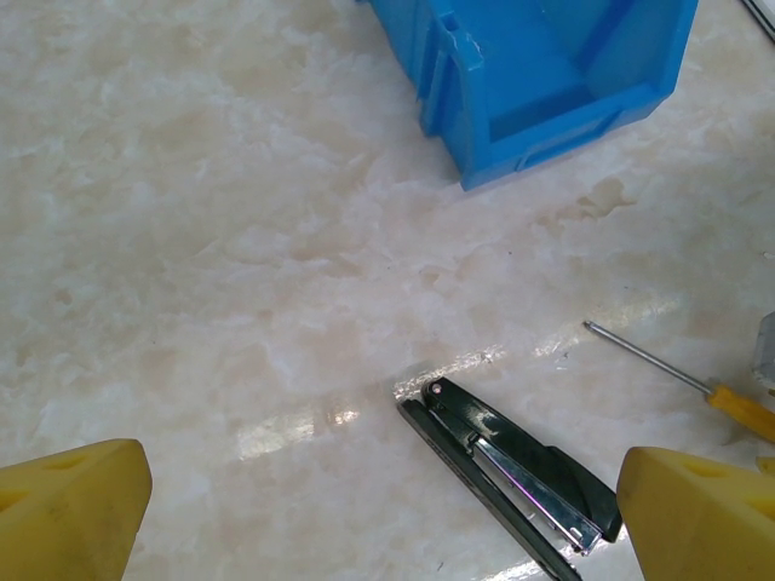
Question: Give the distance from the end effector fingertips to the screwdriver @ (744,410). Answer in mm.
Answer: About 335 millimeters.

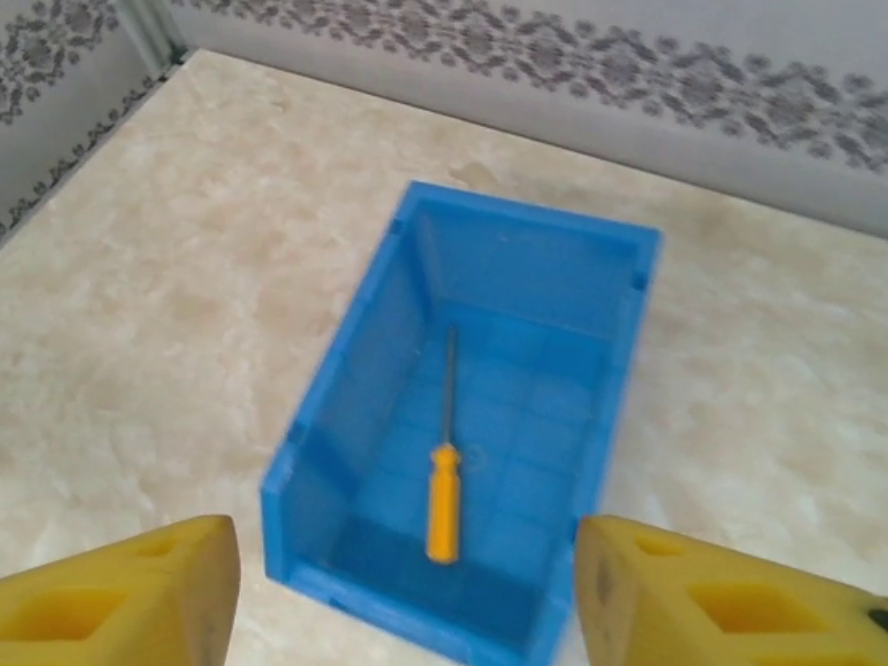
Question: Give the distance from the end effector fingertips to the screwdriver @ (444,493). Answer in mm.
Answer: About 303 millimeters.

